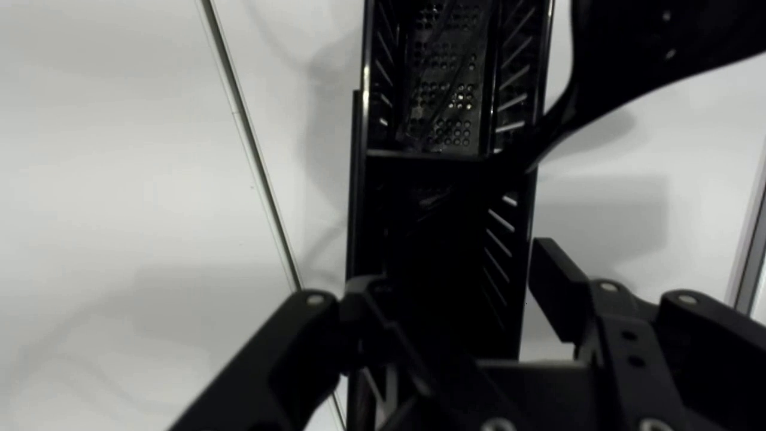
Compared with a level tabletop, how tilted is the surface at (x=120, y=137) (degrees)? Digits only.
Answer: 0
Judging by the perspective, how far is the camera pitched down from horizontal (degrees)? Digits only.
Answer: 79
